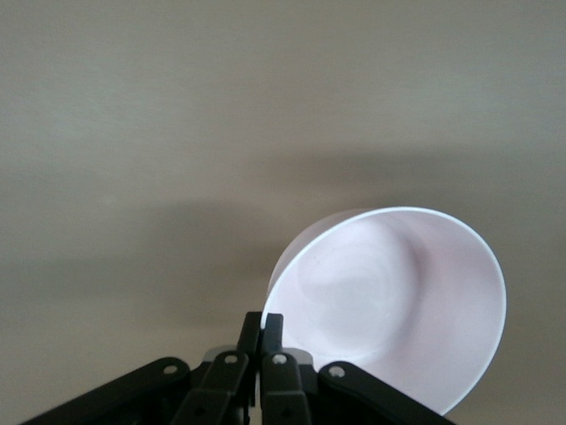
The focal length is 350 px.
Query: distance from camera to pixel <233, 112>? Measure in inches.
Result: Roughly 11.8 inches
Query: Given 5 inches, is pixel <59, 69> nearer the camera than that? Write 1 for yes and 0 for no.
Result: 0
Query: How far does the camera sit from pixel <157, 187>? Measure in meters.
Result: Roughly 0.304 meters
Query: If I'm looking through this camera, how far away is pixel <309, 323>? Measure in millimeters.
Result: Roughly 217 millimeters
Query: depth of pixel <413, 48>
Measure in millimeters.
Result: Roughly 303 millimeters
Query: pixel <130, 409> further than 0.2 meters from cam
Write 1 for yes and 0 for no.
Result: 0
